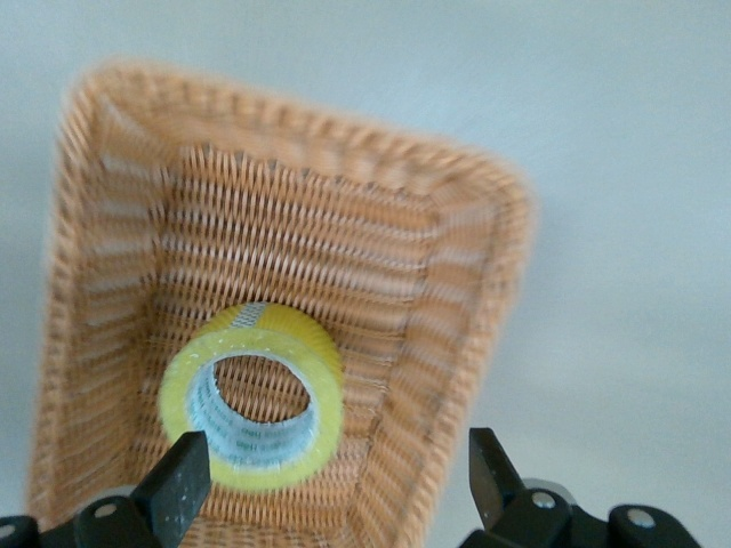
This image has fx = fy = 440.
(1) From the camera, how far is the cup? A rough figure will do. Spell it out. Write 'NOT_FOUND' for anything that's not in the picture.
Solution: NOT_FOUND
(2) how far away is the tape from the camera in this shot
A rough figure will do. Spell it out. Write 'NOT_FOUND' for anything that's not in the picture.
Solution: Twenty-five centimetres.
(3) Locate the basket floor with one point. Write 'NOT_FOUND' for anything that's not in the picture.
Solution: (287, 240)
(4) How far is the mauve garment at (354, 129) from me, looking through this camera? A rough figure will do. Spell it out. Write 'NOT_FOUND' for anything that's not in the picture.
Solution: NOT_FOUND
